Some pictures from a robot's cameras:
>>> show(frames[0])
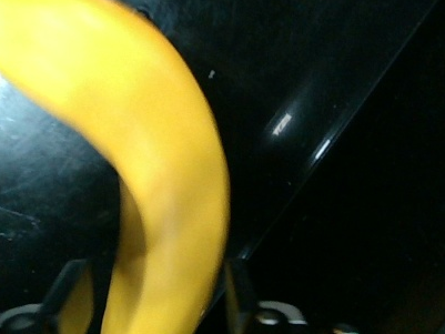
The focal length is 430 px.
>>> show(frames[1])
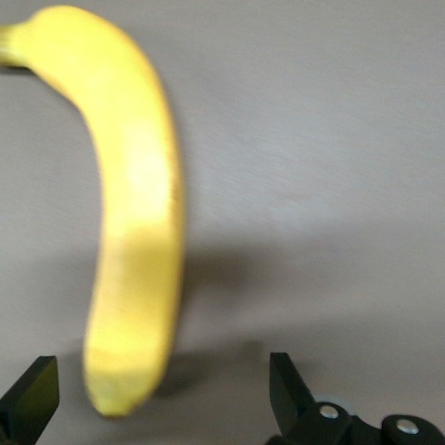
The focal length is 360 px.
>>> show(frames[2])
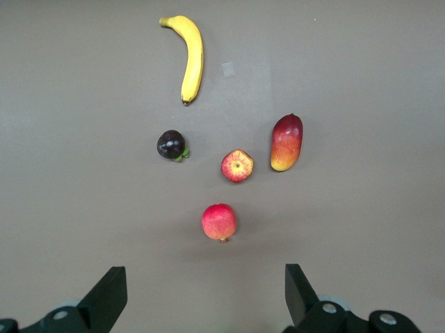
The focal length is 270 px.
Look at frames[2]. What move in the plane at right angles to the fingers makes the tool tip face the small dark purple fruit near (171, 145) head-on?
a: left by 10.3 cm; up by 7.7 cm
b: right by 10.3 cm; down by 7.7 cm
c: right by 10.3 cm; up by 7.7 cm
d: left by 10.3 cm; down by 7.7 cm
a
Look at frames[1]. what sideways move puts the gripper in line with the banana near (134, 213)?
left by 1.1 cm
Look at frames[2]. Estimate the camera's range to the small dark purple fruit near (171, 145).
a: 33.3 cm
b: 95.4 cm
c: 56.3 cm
c
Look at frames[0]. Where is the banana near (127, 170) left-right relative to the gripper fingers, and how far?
left by 0.8 cm
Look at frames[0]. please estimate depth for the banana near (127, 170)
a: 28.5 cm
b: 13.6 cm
b
